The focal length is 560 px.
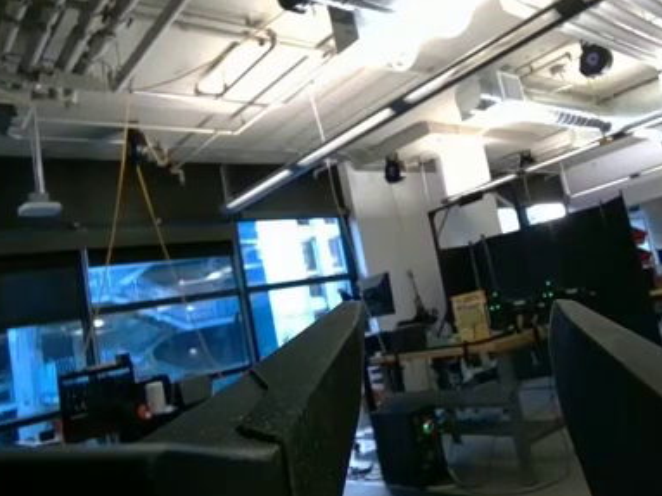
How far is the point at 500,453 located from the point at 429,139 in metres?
3.08

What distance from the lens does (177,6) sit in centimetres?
318.7

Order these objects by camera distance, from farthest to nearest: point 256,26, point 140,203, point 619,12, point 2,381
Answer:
point 140,203, point 2,381, point 256,26, point 619,12

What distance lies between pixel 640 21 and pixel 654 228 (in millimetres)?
2001

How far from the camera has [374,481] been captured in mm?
3832

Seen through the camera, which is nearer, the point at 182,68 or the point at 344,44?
the point at 344,44

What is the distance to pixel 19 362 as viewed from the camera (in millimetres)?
4434

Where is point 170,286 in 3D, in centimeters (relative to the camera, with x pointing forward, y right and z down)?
(510.2, -135.2, 32.3)

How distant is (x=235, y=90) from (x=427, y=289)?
2.52 metres

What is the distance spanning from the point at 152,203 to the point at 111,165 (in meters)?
0.46

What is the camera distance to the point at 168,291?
16.670 ft

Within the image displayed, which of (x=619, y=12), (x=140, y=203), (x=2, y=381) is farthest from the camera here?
(x=140, y=203)

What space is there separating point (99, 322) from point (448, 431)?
9.565ft

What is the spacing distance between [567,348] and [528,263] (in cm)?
422.1

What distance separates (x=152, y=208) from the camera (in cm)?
521.1

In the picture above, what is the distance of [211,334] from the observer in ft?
16.80

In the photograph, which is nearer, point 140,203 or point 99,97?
point 99,97

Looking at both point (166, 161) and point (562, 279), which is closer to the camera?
point (562, 279)

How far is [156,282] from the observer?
5063 millimetres

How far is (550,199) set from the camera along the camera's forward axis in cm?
508.4

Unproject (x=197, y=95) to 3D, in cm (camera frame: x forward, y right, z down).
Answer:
(431.5, -96.1, -112.5)

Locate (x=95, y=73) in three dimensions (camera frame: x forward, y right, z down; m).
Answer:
(3.884, -1.503, -1.137)

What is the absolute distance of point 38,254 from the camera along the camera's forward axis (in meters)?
4.70
